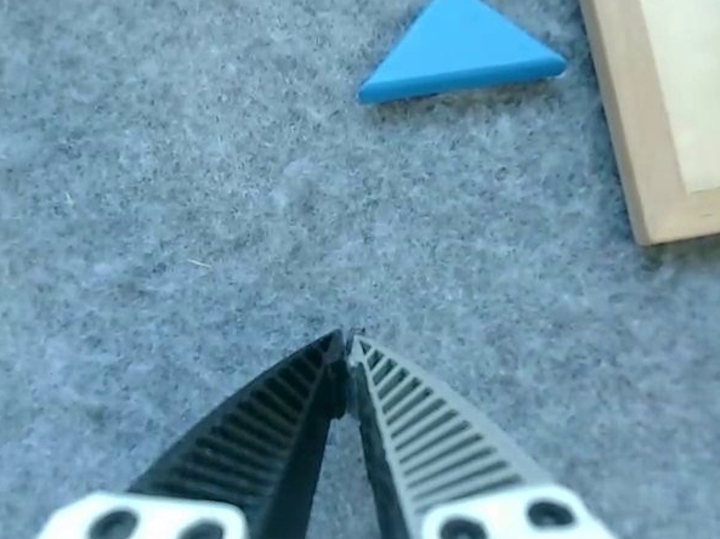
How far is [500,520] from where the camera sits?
70 millimetres

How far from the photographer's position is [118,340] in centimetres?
13.9

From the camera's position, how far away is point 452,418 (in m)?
0.095

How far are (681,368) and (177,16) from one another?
5.90 inches

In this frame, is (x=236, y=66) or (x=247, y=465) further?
(x=236, y=66)

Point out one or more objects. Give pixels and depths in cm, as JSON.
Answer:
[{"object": "blue triangle", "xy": [459, 47], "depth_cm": 12.6}]

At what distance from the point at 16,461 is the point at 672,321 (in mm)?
164

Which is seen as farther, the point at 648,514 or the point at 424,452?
the point at 648,514

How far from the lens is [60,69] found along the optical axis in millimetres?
146

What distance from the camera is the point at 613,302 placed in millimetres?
126

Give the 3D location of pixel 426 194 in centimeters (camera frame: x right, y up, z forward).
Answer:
(1.6, 1.8, 13.2)

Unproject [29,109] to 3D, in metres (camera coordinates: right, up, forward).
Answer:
(-0.088, 0.043, 0.147)

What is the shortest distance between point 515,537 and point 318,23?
12.2cm

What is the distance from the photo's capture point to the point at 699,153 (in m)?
0.120

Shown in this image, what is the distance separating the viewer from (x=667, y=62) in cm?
12.3

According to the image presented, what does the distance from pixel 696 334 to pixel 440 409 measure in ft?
0.221

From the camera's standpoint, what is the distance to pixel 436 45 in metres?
0.127
